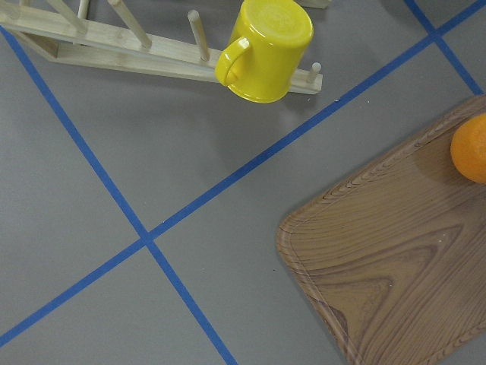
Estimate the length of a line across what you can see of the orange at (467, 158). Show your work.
Real size ≈ 5.9 cm
Edges: (467, 120), (467, 179)
Size in pixels = 179 - 120 = 59 px
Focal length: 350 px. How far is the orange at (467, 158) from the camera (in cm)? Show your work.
Distance from the camera = focal length · real size / size in pixels = 350 · 5.9 / 59 = 35.0 cm
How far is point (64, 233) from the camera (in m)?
0.399
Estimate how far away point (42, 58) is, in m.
0.406
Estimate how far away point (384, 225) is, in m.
0.383
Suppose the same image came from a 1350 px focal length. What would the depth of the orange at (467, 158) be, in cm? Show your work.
Distance from the camera = focal length · real size / size in pixels = 1350 · 5.9 / 59 = 135.0 cm
